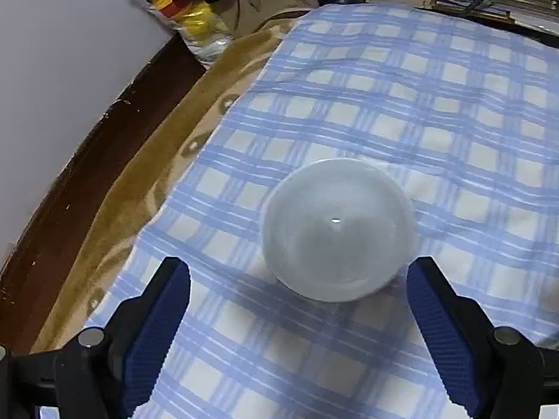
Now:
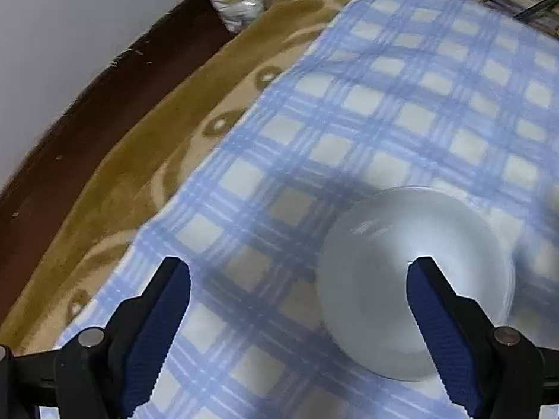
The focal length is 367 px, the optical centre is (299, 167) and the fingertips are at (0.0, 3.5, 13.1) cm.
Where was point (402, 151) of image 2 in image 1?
[331, 140]
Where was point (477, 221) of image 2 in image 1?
[395, 186]
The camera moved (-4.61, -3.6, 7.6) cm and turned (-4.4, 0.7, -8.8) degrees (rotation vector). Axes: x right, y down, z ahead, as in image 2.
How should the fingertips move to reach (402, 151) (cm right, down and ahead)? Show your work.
Match in image 1: (331, 140)
Lens distortion: small
Without the rotation = (331, 140) rotated by (4.4, -0.7, 8.8) degrees = (333, 117)
Disparity in x = 333 - 402 = -69 px
Pixels from centre = 333 - 299 = 34 px
Depth = (focal length × move right - pixels from centre × move ahead) / disparity = (367 × (-4.61) - 34 × 7.6) / (-69) = (-1691.87 - 258.4) / (-69) = -1950.27 / (-69) = 28.3 cm
Right of the camera ≈ 8.2 cm
Down from the camera ≈ -1.3 cm
From the fingertips = (right, down, depth) - fingertips = (8.2, -1.3, 28.3) - (0.0, 3.5, 13.1) = (8.2, -4.8, 15.2) cm
Would closing now pinch that exact spot? no
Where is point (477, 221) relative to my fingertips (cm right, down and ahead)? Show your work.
Match in image 1: (395, 186)
Lens distortion: too large to triangulate
Estimated depth ≈ 19.6 cm
Right of the camera ≈ 10.5 cm
Down from the camera ≈ 3.2 cm
From the fingertips = (right, down, depth) - fingertips = (10.5, 3.2, 19.6) - (0.0, 3.5, 13.1) = (10.5, -0.3, 6.5) cm
Would closing now pinch that exact spot? no
